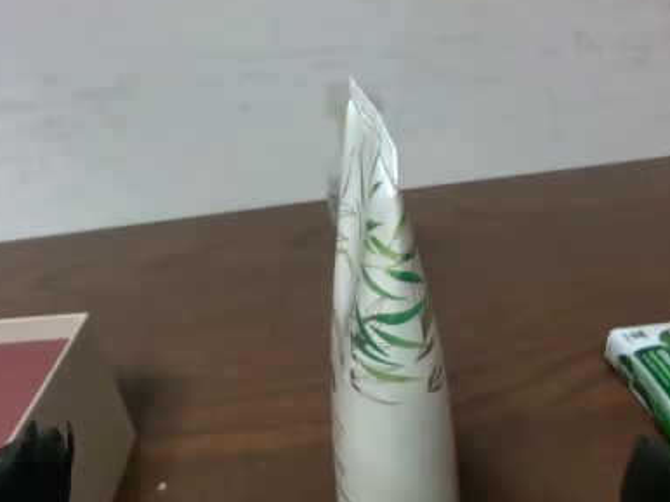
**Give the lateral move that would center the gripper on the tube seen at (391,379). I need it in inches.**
right: 0.6 inches

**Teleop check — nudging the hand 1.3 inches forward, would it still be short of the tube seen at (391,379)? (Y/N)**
Y

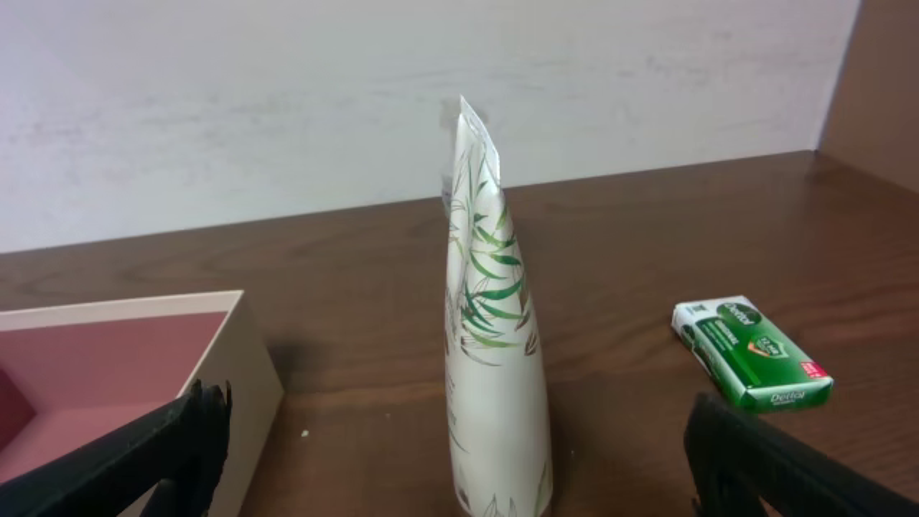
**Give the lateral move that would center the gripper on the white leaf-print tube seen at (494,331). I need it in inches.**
right: 0.5 inches

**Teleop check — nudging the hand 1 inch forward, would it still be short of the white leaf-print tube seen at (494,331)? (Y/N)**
Y

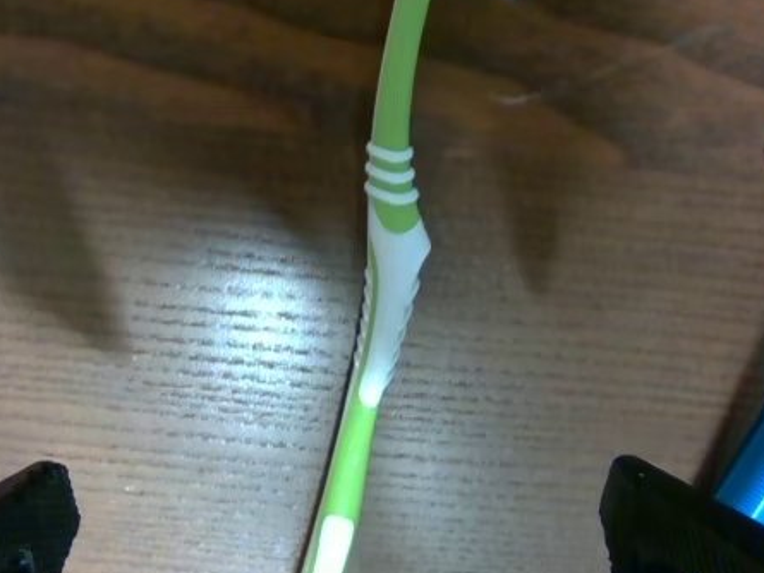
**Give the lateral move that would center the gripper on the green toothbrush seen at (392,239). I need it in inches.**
right: 0.5 inches

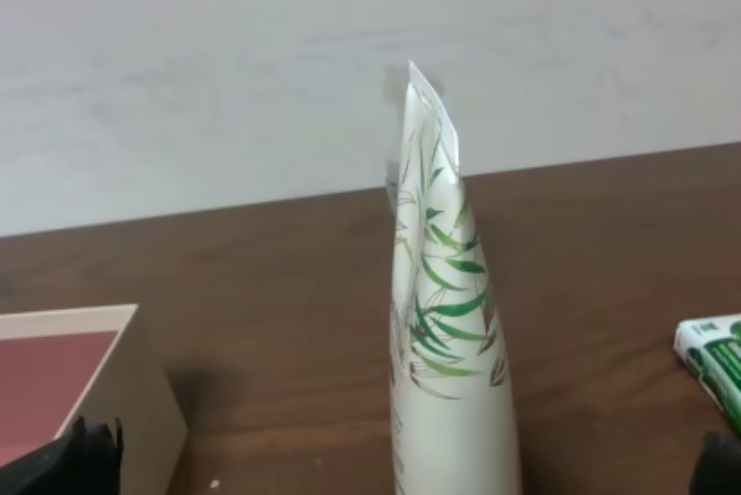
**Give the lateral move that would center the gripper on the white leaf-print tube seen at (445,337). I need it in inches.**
right: 0.5 inches

